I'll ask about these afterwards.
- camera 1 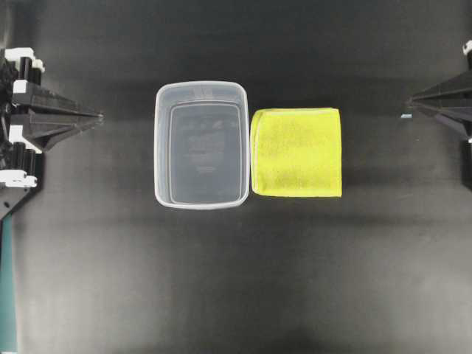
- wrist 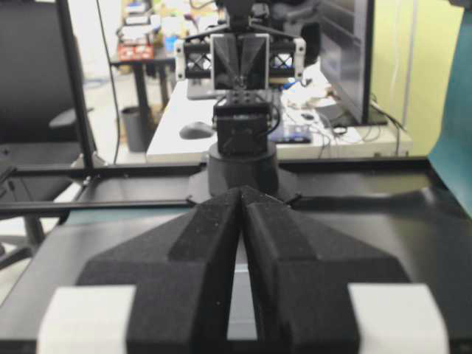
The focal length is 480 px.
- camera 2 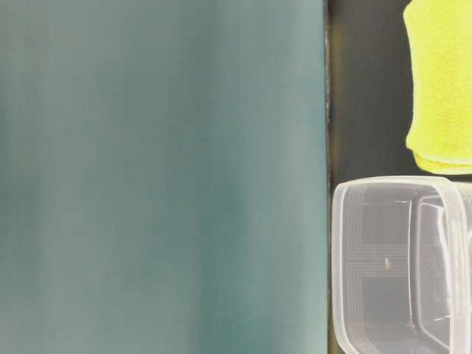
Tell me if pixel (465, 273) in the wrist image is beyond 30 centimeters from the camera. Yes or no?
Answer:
yes
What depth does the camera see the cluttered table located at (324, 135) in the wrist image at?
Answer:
115.0 centimeters
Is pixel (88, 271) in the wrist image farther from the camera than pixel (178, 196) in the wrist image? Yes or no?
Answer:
no
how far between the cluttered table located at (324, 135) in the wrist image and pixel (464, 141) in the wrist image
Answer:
41.6 centimeters
